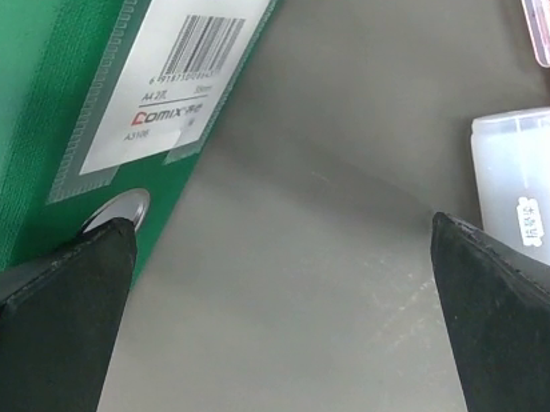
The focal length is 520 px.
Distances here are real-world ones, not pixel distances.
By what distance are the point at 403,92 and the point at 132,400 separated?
0.170m

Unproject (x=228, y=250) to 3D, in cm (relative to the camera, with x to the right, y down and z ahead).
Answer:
(-1.6, 1.5, 18.3)

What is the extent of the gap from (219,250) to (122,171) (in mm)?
64

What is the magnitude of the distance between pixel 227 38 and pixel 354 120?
0.044 metres

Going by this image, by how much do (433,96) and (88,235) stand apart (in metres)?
0.098

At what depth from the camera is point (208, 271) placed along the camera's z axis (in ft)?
0.621

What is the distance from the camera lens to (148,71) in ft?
0.361

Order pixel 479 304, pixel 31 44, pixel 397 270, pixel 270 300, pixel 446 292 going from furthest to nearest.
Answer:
pixel 270 300
pixel 397 270
pixel 446 292
pixel 479 304
pixel 31 44

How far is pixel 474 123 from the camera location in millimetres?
137

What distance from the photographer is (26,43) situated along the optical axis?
8.8cm

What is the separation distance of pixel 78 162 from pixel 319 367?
11.6cm

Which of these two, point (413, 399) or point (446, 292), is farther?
point (413, 399)

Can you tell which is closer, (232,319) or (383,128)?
(383,128)

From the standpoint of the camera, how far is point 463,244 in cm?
12.4

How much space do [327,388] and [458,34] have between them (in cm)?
12.5

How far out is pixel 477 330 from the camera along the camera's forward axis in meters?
0.116

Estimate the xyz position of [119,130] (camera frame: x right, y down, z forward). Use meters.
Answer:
(-0.034, -0.017, 0.114)

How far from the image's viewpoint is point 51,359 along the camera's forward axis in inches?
4.03

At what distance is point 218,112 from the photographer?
16.4 cm

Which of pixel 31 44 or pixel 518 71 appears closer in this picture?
pixel 31 44

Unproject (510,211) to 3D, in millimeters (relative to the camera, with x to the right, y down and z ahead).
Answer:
(61, 1, 136)

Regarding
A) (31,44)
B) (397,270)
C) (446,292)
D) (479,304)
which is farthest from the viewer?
(397,270)

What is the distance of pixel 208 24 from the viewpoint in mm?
122
